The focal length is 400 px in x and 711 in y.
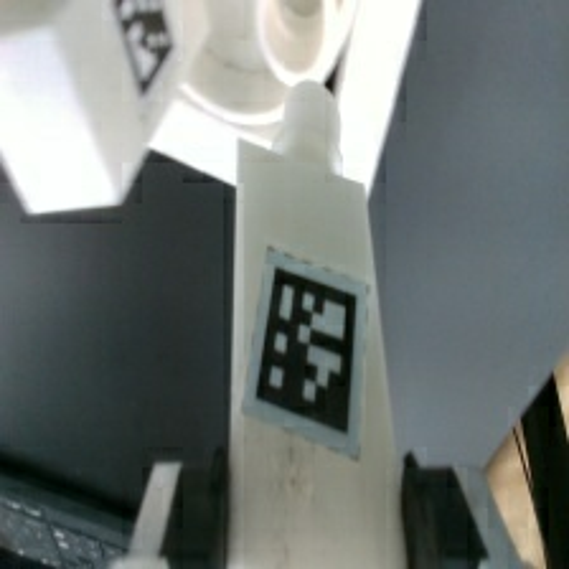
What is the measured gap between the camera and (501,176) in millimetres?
215

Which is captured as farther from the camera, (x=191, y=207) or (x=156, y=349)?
(x=156, y=349)

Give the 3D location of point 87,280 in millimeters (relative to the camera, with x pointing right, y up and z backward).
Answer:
(-147, 0, -295)

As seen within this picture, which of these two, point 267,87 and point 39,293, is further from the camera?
point 39,293

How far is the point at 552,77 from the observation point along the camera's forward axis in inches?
7.44

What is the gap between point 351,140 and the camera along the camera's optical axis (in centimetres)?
18.4

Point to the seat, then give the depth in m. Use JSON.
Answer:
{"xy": [285, 46], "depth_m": 0.177}

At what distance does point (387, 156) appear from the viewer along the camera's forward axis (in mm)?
218

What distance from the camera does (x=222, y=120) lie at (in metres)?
0.188

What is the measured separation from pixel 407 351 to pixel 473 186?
87 millimetres

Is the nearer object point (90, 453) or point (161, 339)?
point (161, 339)

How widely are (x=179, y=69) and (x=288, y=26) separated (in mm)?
53

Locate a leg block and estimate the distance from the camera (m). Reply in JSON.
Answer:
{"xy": [90, 102], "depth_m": 0.120}

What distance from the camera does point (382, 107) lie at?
0.177 m

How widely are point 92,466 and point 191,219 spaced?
0.254 m

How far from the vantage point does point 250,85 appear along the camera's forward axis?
0.187 m

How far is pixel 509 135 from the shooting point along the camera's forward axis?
204 millimetres

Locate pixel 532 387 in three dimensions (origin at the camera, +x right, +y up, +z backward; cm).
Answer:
(17.1, -4.2, -28.2)

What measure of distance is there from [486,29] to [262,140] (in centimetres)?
10.6
